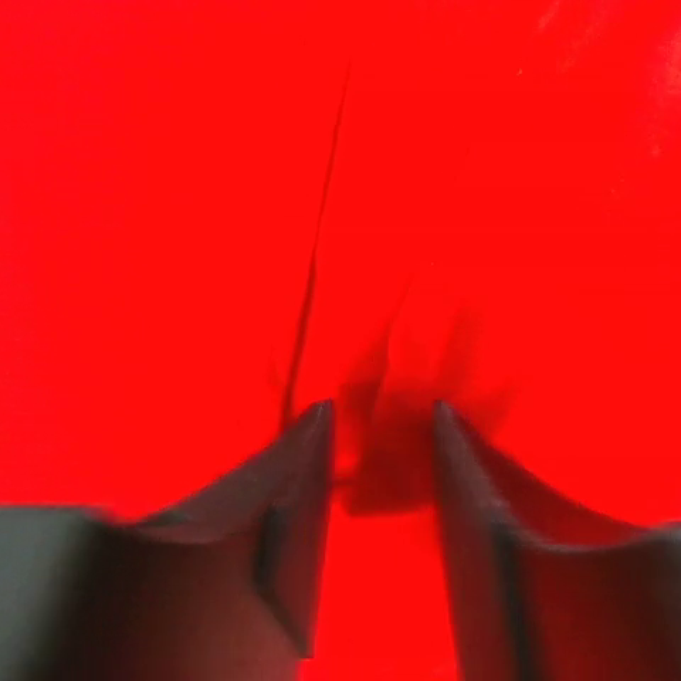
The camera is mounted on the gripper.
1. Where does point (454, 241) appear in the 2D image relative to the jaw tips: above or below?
above
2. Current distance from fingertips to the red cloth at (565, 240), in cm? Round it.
6
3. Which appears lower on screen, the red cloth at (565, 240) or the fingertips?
the fingertips
